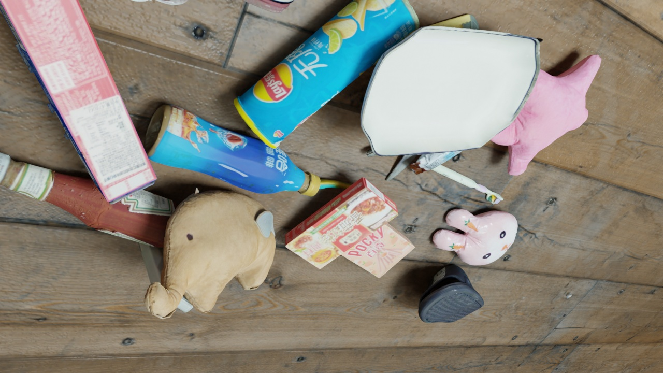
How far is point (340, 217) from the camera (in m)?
0.662
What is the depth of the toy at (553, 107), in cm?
68.9
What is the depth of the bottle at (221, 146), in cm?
56.8
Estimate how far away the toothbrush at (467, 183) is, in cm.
76.9
